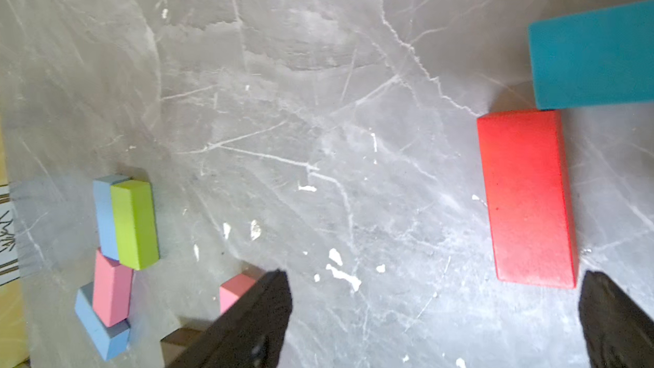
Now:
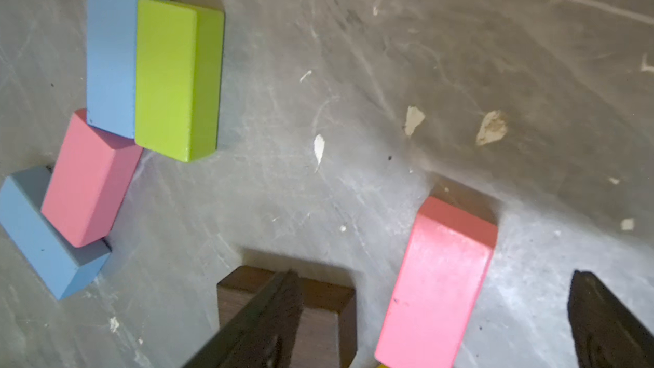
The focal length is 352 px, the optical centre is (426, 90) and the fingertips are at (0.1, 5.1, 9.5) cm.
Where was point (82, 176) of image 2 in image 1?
[104, 285]
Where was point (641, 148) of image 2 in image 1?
[310, 232]
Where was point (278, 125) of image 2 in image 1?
[179, 241]
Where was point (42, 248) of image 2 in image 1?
[95, 331]
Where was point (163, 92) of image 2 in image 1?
[124, 232]
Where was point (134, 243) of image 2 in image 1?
[138, 320]
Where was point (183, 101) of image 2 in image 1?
[132, 237]
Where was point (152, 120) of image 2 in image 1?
[123, 249]
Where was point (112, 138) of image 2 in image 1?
[111, 261]
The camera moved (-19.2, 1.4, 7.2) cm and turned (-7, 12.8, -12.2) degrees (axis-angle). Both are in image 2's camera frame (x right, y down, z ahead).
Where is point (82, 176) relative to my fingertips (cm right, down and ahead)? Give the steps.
Same point in image 1: (104, 285)
Lens distortion: small
Without the rotation = (104, 285) rotated by (7, -12.8, 12.2) degrees = (-97, 184)
Parallax in x = -97 - 82 = -179 px
Pixels from centre = -97 - 426 = -523 px
Depth = (focal length * move right - pixels from centre * move ahead) / parallax = (352 * (-19.2) - (-523) * 7.2) / (-179) = (-6758.4 - (-3765.6)) / (-179) = -2992.8 / (-179) = 16.7 cm
Right of the camera ~ -16.4 cm
Down from the camera ~ 3.8 cm
Offset = (right, down, depth) - fingertips = (-16.4, 3.8, 16.7) - (0.1, 5.1, 9.5) = (-16.5, -1.3, 7.2) cm
Would closing now pinch that exact spot? no
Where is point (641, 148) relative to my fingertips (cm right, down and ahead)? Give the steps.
Same point in image 1: (310, 232)
Lens distortion: small
Without the rotation = (310, 232) rotated by (7, -12.8, 12.2) degrees = (195, 159)
Parallax in x = 195 - 641 = -446 px
Pixels from centre = 195 - 426 = -231 px
Depth = (focal length * move right - pixels from centre * move ahead) / parallax = (352 * (-19.2) - (-231) * 7.2) / (-446) = (-6758.4 - (-1663.2)) / (-446) = -5095.2 / (-446) = 11.4 cm
Right of the camera ~ 6.9 cm
Down from the camera ~ 1.7 cm
Offset = (right, down, depth) - fingertips = (6.9, 1.7, 11.4) - (0.1, 5.1, 9.5) = (6.8, -3.4, 1.9) cm
Would closing now pinch that exact spot? no
